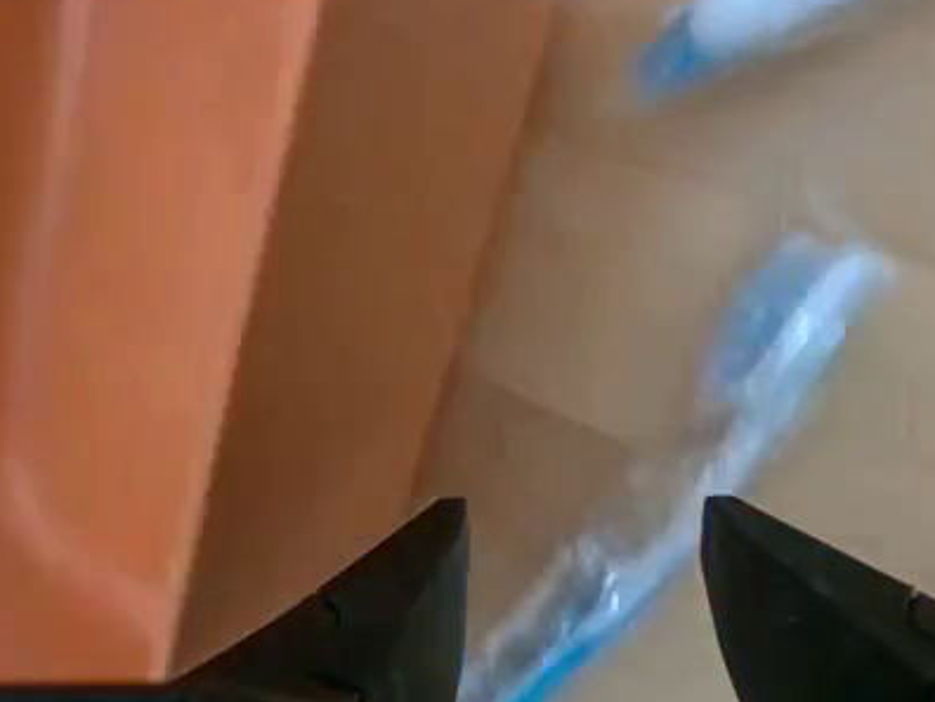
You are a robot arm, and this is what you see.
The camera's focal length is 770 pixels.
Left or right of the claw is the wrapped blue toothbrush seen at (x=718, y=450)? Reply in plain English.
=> From what I can see, right.
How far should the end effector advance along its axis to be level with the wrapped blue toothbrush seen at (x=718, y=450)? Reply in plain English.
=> Approx. 27 millimeters.
